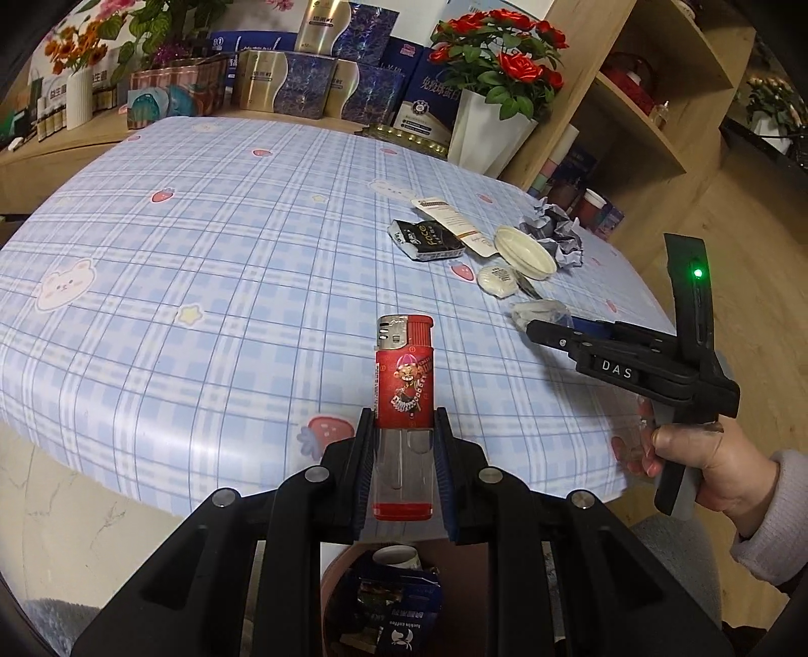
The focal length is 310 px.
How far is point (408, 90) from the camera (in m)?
0.621
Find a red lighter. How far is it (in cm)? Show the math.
Position in the image: (405, 382)
Edge pixels: (376, 417), (433, 418)
Apparent span = √((433 − 376)² + (418 − 417)²) = 57 px
Physical span ≈ 2.2 cm
Distance = focal length × physical span ÷ apparent span = 310 × 2.2 ÷ 57 = 12.0 cm
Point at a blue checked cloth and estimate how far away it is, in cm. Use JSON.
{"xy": [195, 297], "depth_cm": 17.4}
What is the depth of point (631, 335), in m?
0.211
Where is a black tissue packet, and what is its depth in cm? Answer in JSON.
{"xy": [424, 240], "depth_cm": 28.5}
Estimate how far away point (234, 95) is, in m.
0.528
